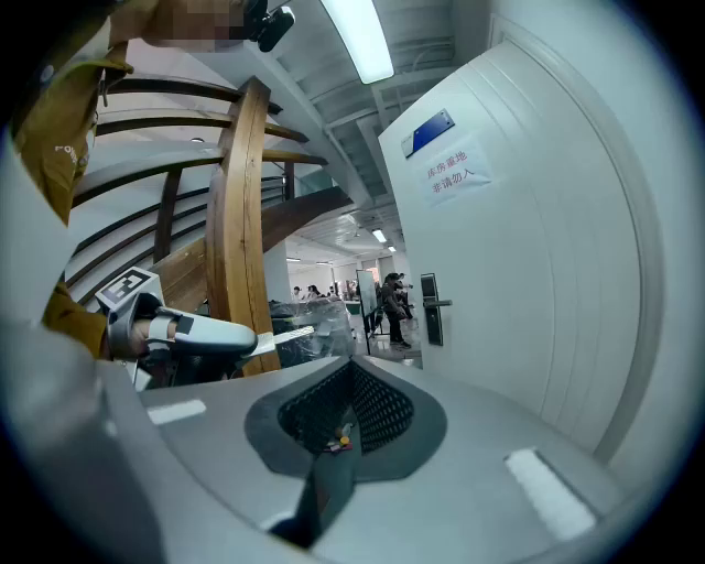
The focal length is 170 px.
[INFO] depth at point column 324, row 346: 0.963 meters
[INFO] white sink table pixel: not in frame
[INFO] sensor-to-point column 448, row 375 distance: 0.660 meters
